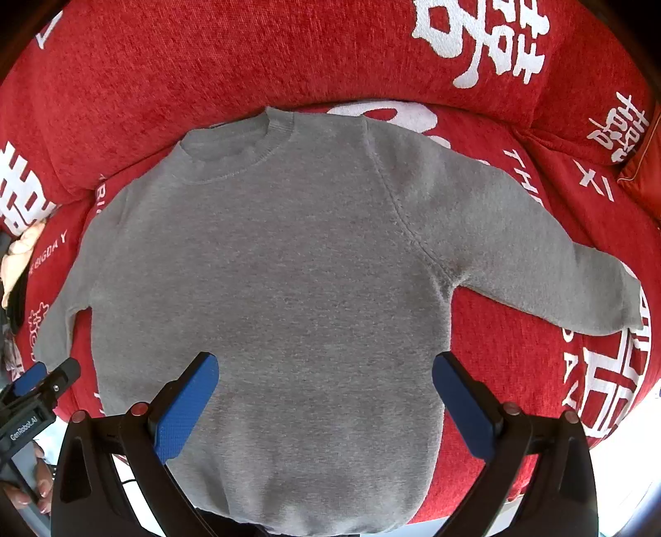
For this image, determine the depth of the point at [498, 388].
Answer: 16.9 cm.
Between the point at [365, 147] and the point at [259, 202], how far is it?
Answer: 11.8 cm.
What's the camera's distance to the point at [185, 300]?
Answer: 22.0 cm.
